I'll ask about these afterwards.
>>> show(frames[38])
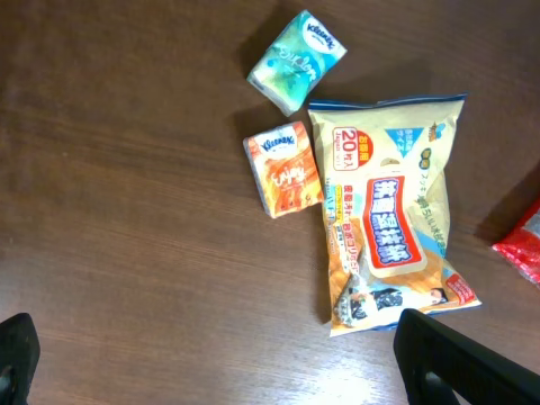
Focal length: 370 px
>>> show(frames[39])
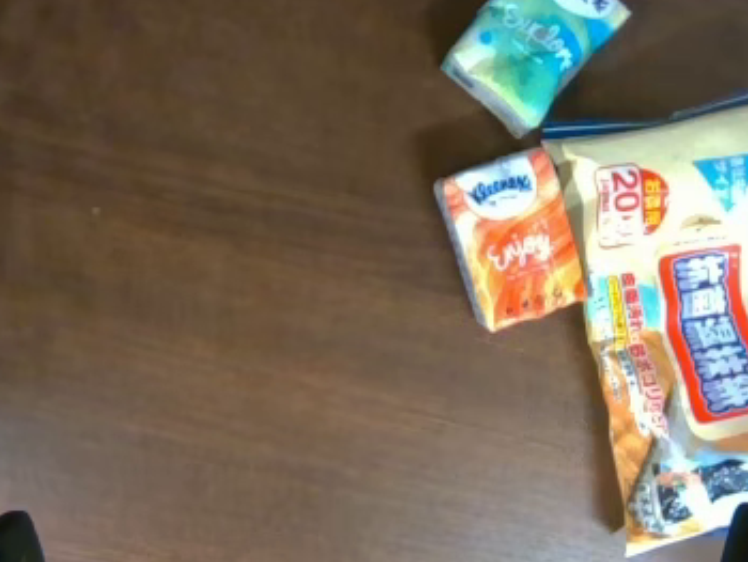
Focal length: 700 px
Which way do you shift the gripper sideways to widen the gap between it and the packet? Left
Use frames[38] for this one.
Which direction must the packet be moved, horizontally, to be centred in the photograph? Left
